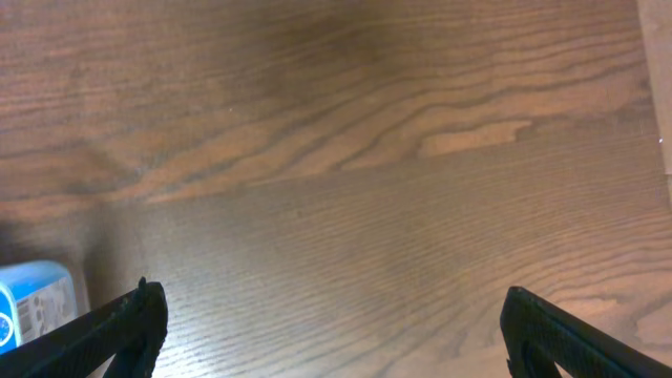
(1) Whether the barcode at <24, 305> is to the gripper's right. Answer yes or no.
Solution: no
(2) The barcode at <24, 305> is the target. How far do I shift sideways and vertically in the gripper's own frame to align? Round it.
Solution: In gripper coordinates, pointing the fingers straight at the barcode at <24, 305> calls for a shift of 7 in to the left and 3 in down.
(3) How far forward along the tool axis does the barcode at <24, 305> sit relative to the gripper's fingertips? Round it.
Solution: Depth-wise, along the approach, the barcode at <24, 305> lies in front of the fingers by 3 in.
